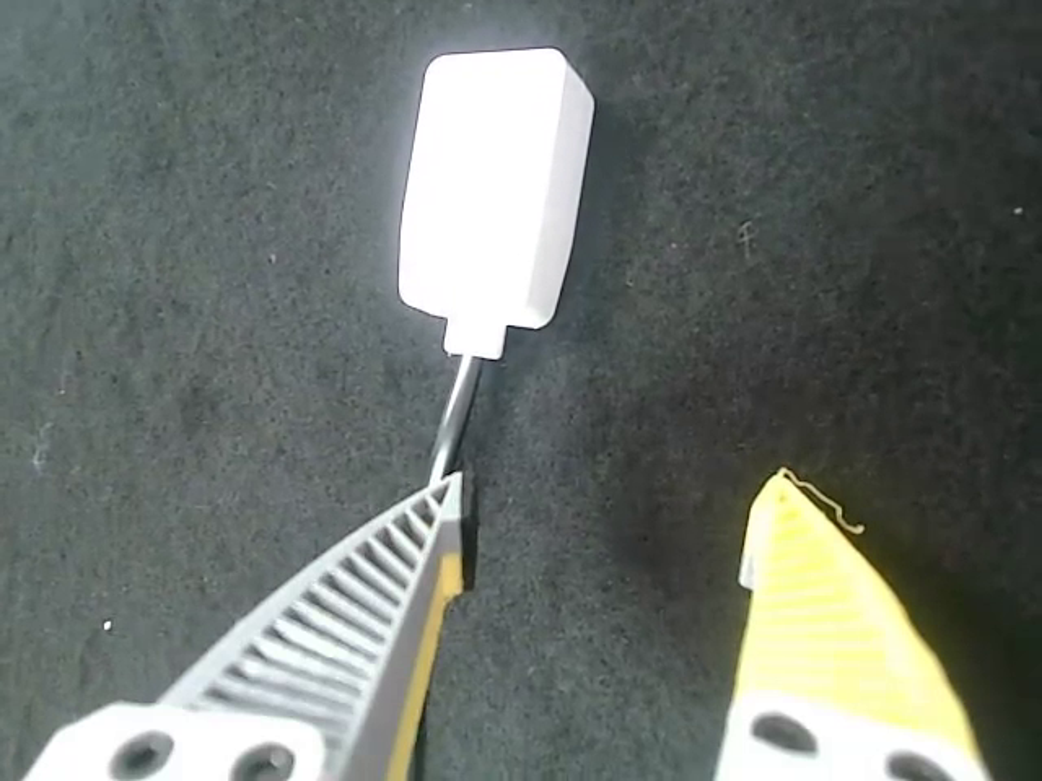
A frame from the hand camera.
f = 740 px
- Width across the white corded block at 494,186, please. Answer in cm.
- 3.4 cm
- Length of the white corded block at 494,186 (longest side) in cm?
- 5.7 cm
